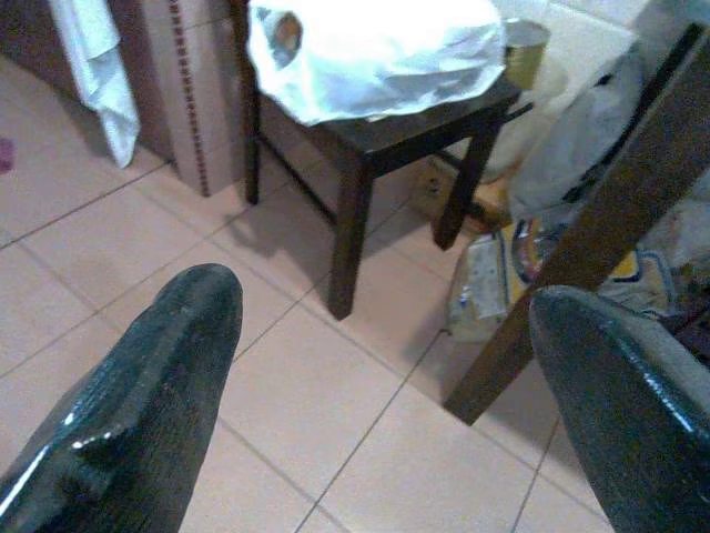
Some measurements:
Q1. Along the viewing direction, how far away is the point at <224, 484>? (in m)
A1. Estimated at 0.711m.

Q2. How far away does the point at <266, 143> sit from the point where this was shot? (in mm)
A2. 906mm or so.

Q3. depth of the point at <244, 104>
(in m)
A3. Somewhere near 0.873m.

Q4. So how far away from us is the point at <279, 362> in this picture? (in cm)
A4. The depth is 84.8cm.

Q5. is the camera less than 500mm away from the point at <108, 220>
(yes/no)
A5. No

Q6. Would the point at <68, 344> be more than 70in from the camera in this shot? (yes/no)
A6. No

